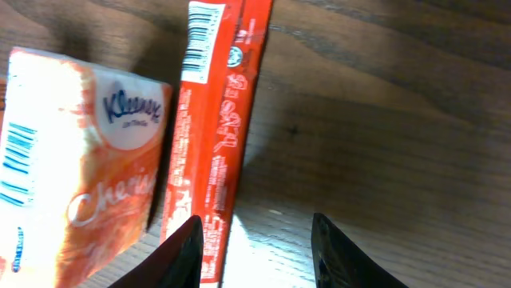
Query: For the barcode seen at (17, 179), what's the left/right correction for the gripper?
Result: left: 6.6 centimeters
